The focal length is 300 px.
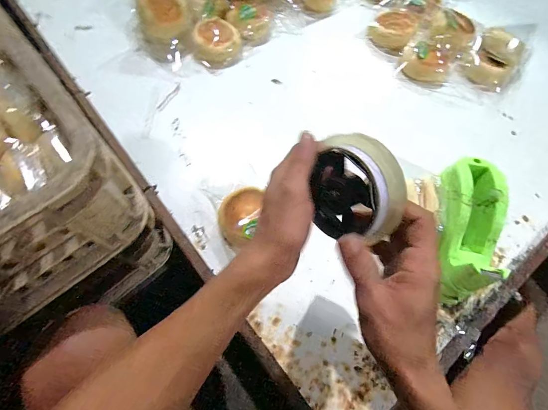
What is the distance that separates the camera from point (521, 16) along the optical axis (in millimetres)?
679

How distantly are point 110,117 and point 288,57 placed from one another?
364 millimetres

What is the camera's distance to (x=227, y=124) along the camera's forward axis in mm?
567

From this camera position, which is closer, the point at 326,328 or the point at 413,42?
the point at 326,328

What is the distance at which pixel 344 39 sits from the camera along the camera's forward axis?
2.161 ft

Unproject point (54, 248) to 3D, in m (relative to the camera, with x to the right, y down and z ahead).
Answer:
(-0.208, 0.041, 0.287)

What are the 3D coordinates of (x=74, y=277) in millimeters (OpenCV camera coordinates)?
(-213, 78, 324)

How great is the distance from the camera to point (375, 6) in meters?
0.70

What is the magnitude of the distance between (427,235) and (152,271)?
0.39 meters

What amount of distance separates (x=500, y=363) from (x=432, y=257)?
412 millimetres

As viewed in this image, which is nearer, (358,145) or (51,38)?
(358,145)

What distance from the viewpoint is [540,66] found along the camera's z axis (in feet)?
2.12

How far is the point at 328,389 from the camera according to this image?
413 mm

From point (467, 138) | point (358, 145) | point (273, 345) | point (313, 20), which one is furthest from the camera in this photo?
point (313, 20)

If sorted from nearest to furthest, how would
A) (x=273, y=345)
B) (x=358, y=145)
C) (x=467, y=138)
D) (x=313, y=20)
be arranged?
(x=358, y=145) < (x=273, y=345) < (x=467, y=138) < (x=313, y=20)

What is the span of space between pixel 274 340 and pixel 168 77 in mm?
509

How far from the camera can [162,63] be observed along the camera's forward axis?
58.8cm

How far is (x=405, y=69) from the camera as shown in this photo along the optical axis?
0.62 metres

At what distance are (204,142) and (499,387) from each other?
24.55 inches

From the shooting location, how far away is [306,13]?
0.68 metres

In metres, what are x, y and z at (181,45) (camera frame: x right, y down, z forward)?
(-0.178, -0.308, 0.584)

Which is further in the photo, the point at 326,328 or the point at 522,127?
the point at 522,127

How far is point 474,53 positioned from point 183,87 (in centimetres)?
58.9
